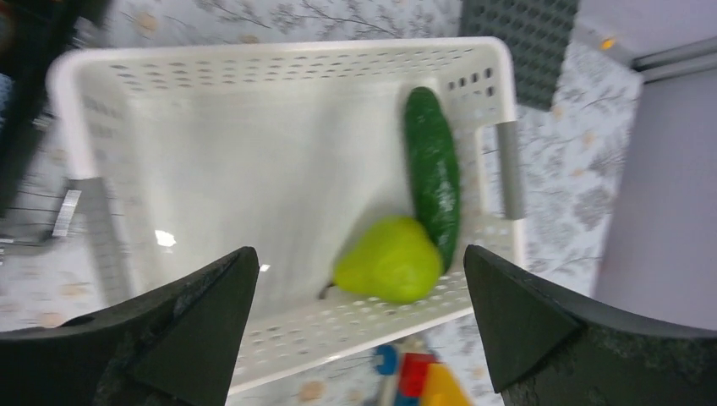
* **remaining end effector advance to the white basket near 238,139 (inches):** 5.8
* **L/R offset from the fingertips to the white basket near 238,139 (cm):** 9.9 to the left
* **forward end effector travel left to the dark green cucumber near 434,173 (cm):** 14.4
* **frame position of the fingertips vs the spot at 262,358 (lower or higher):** higher
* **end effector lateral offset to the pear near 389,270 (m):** 0.022 to the right
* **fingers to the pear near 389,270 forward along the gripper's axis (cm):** 6.3
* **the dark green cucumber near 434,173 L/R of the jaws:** right
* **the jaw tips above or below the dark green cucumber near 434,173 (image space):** below
